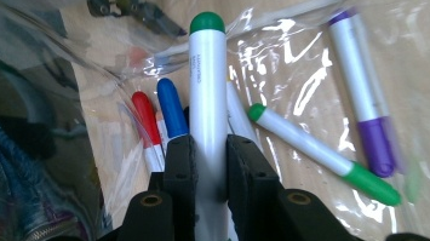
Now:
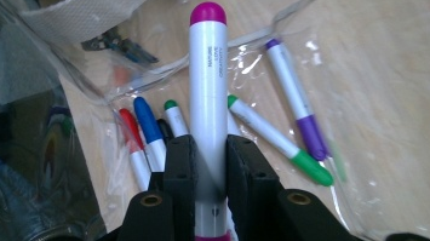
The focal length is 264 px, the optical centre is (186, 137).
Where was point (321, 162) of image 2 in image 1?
[386, 180]
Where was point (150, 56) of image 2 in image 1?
[177, 27]
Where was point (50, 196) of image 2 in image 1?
[57, 181]
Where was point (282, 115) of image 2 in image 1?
[340, 114]
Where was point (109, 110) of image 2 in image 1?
[121, 93]
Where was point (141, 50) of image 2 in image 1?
[164, 18]
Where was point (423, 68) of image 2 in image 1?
out of view
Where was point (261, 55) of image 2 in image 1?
[320, 33]
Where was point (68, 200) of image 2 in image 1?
[76, 186]
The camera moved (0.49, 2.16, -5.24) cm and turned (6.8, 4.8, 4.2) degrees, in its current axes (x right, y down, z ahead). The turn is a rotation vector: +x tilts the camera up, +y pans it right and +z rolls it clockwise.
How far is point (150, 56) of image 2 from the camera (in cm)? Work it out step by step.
In image 1: (177, 27)
Lens distortion: small
With the camera's turn undone = (177, 27) rotated by (-6.8, -4.8, -4.2) degrees = (149, 63)
Parallax in y = 63 - 56 = 7 px, too small to triangulate
Depth ~ 28.3 cm
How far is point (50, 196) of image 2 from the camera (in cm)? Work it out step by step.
In image 1: (57, 181)
Lens distortion: small
With the camera's turn undone = (57, 181) rotated by (-6.8, -4.8, -4.2) degrees = (29, 228)
Parallax in y = 228 - 196 = 32 px
Pixels from centre = 228 - 137 = 91 px
Depth = (focal length * move down - pixels from centre * move ahead) / parallax = (264 * 2.16 - 91 * (-5.24)) / 32 = (570.24 - (-476.84)) / 32 = 1047.08 / 32 = 32.7 cm
